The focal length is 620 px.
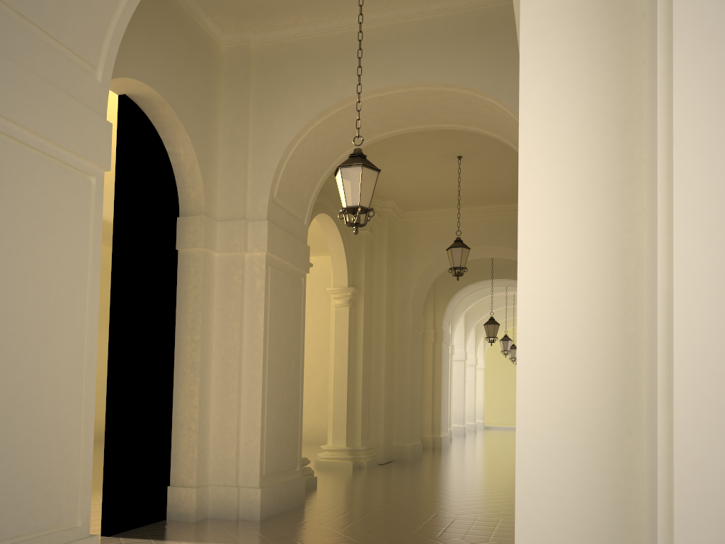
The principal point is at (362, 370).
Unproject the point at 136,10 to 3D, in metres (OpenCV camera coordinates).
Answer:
(-2.50, -3.99, 6.87)

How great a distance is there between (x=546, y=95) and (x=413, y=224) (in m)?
13.9

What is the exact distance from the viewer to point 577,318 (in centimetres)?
282

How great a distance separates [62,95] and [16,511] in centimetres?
323

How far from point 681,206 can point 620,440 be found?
39.7 inches

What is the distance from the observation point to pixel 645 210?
2753 mm

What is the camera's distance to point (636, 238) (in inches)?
109

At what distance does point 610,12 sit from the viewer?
9.32ft

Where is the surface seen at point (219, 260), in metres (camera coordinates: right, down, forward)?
(-1.94, -1.51, 8.45)

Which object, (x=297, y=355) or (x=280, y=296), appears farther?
(x=297, y=355)

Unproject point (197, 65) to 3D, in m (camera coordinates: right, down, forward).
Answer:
(-2.13, -3.95, 8.02)

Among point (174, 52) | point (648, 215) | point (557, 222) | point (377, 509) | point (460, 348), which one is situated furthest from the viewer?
point (460, 348)

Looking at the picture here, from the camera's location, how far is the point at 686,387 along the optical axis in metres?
2.31

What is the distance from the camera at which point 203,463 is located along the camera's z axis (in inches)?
323

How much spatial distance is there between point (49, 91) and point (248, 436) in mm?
4729

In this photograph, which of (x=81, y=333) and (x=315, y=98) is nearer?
(x=81, y=333)

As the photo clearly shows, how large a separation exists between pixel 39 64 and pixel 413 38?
15.8ft

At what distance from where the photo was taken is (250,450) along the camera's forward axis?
8276mm

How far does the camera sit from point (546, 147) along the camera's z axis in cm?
290

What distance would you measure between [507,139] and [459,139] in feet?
11.2

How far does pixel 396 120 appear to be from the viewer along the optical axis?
350 inches

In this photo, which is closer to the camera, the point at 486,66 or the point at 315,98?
the point at 486,66

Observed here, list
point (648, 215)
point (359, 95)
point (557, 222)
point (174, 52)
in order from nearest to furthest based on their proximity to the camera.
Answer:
point (648, 215) < point (557, 222) < point (359, 95) < point (174, 52)
